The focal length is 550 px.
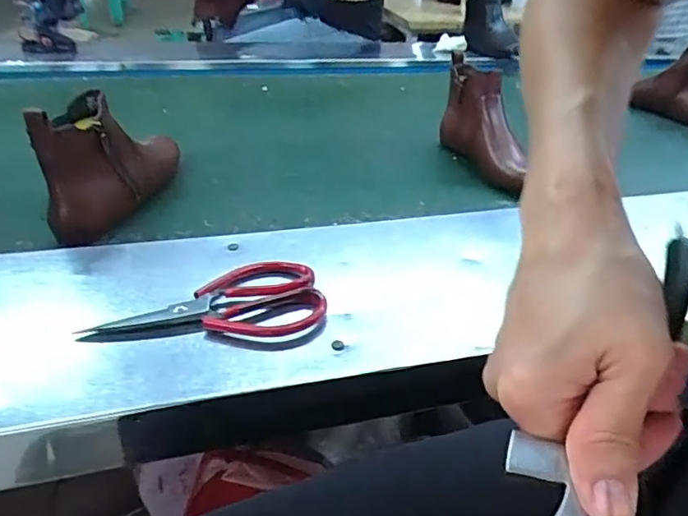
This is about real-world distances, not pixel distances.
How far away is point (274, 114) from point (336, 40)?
21.93 inches

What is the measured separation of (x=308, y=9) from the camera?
1.401 meters

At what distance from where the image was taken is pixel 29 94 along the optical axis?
102.4cm

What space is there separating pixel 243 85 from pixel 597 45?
98.3cm

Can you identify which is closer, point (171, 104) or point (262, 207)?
point (262, 207)

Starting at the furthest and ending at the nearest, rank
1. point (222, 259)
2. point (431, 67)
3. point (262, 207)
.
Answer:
1. point (431, 67)
2. point (262, 207)
3. point (222, 259)

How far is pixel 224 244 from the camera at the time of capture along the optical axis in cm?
56.9

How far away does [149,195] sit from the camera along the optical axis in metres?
0.682

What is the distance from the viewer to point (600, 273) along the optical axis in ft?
0.660

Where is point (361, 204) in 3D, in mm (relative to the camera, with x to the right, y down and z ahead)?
(22, -70, 714)

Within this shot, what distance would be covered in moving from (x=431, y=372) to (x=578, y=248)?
0.848 feet

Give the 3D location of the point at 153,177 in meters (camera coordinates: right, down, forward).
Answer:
(-0.239, -0.101, 0.690)

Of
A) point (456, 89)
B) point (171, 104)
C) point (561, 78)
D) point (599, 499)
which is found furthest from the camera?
point (171, 104)

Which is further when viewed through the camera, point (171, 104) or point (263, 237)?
point (171, 104)

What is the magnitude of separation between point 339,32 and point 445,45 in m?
0.290

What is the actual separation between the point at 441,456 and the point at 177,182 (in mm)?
517

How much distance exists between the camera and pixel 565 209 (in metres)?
0.225

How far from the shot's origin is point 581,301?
0.650 ft

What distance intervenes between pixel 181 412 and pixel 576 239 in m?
0.302

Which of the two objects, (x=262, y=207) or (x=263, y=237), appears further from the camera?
(x=262, y=207)

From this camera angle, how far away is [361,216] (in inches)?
27.33

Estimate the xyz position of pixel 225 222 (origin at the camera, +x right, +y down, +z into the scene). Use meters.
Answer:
(-0.143, -0.043, 0.663)

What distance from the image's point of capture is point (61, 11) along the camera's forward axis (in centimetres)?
115.9
